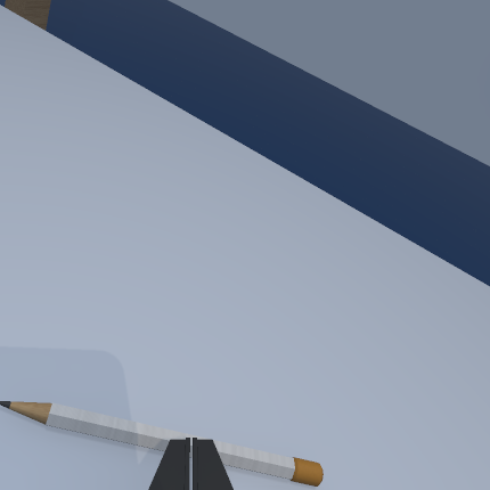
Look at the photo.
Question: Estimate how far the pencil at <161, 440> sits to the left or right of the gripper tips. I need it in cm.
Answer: left by 1.0

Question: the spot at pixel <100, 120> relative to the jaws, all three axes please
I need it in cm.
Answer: left by 6.1, up by 11.8 and forward by 19.8

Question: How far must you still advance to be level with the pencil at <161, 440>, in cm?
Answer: 0.7

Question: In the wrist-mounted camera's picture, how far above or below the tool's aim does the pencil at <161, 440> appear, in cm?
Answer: up by 0.3

